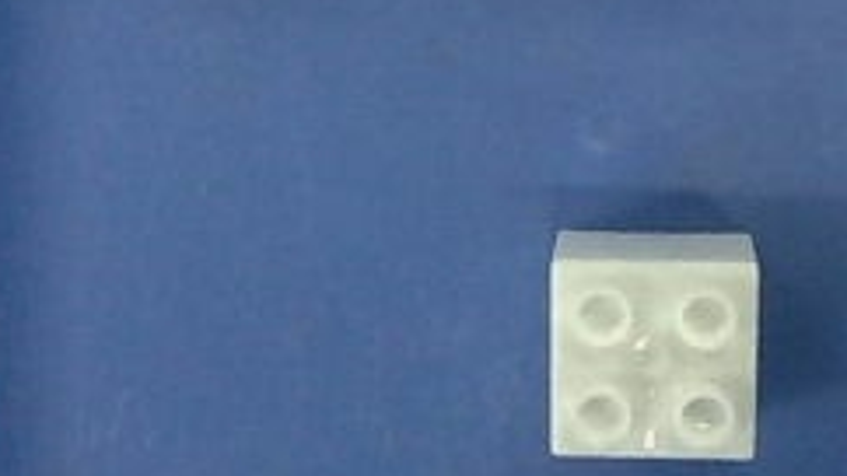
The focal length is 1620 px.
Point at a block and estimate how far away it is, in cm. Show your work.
Pixel: (652, 309)
Edges: (651, 455), (656, 234)
Span in the image = sqrt((656 - 651)^2 + (455 - 234)^2) = 221 px
Real span: about 3.4 cm
Distance = focal length * real span / span in the image = 1620 * 3.4 / 221 = 24.9 cm
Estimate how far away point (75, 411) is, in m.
0.280
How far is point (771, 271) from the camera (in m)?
0.270
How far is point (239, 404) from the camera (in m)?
0.278
